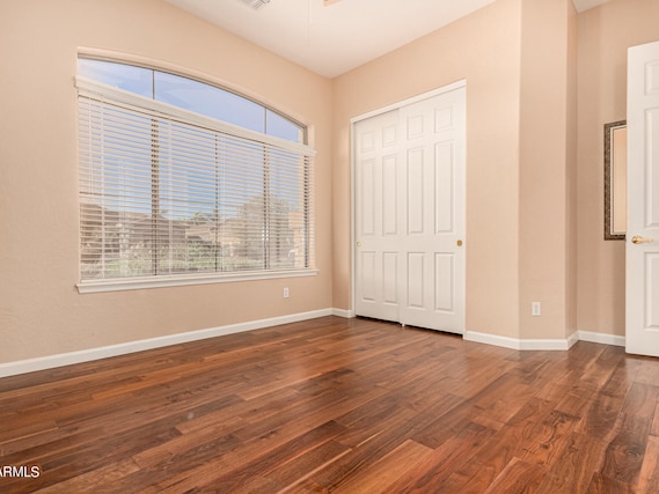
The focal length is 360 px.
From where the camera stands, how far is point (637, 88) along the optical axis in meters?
3.03

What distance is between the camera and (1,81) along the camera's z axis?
2.58 metres

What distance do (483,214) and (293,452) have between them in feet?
9.20

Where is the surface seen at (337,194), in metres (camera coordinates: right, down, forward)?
(0.11, -0.71, 4.95)

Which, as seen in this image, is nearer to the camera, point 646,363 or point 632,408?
point 632,408

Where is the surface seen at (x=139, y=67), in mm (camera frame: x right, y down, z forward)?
(-1744, -1649, 3335)

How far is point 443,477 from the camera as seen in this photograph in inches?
57.4

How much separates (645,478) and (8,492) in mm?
2478

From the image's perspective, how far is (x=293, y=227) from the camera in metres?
4.63

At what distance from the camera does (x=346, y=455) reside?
63.4 inches

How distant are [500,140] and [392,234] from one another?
5.10 ft

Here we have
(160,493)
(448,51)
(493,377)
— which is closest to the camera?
(160,493)

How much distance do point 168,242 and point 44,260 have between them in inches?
38.2

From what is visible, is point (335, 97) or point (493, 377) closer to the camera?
point (493, 377)

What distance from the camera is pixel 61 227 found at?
283cm

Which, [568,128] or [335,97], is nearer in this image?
[568,128]

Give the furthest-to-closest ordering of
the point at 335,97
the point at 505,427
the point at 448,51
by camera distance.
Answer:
1. the point at 335,97
2. the point at 448,51
3. the point at 505,427

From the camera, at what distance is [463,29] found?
3.64 m

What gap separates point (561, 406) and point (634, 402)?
0.47 metres

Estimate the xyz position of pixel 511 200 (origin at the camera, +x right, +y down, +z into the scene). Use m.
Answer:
(1.67, -0.43, 3.34)

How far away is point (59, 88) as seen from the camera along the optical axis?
2.82 m

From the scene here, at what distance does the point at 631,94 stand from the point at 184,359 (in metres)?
4.34

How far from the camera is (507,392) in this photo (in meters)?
2.29
